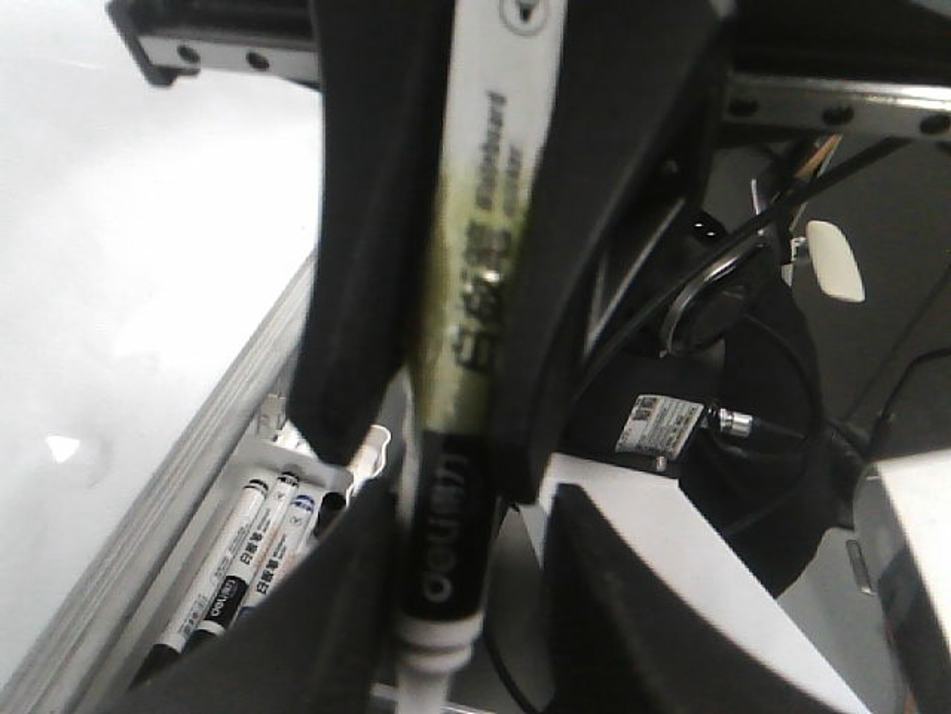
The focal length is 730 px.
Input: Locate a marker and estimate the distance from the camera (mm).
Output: (x=476, y=269), 92 mm
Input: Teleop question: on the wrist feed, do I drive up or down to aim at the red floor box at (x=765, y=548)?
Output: No red floor box in this image
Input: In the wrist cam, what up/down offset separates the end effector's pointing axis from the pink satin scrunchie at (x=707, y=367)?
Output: No pink satin scrunchie in view
